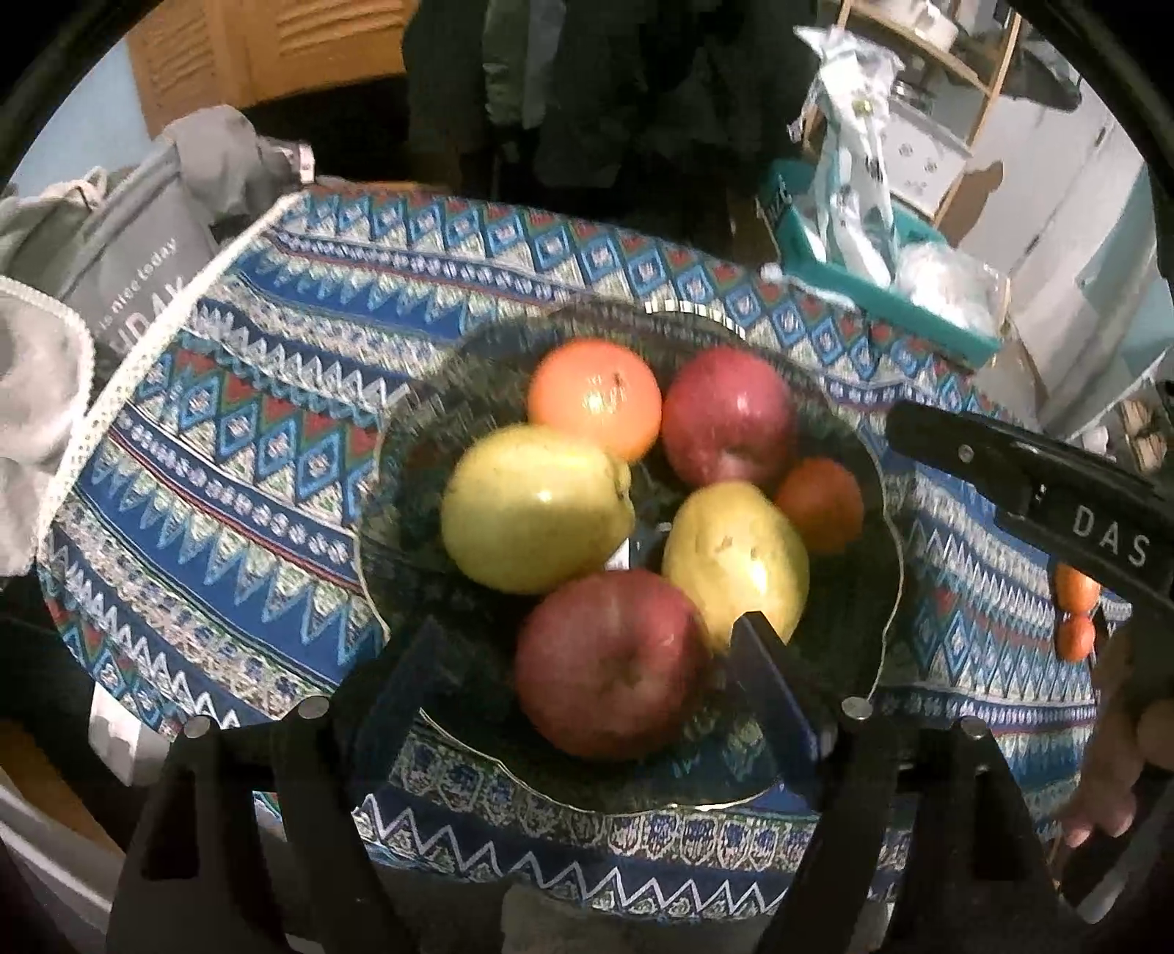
Q: Width of the yellow pear seen at (536, 508) please. I need it in centimetres.
A: Best guess: 6.9 cm.
Q: how far is the bigger orange seen at (593, 389) from the dark scalloped fruit bowl seen at (719, 763) in real life
I need it in centimetres.
A: I get 17.9 cm.
